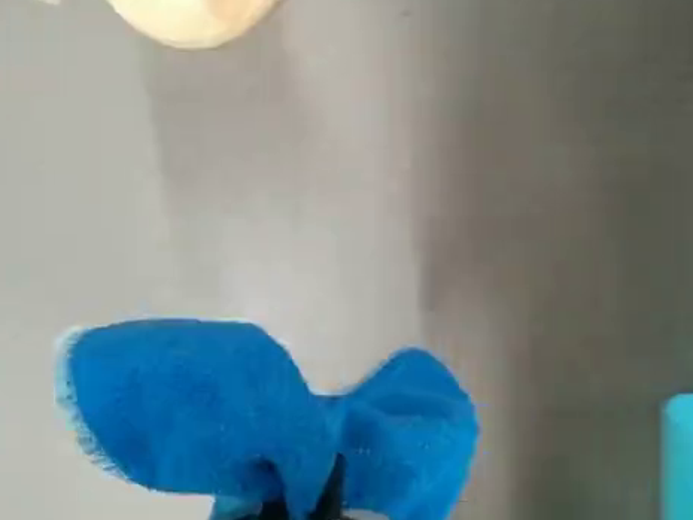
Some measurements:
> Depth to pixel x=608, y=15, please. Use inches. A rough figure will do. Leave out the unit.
14
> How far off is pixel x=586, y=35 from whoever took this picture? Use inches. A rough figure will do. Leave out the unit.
15
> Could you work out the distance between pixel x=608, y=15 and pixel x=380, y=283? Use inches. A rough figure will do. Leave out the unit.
9
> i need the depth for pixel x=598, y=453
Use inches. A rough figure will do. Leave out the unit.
16
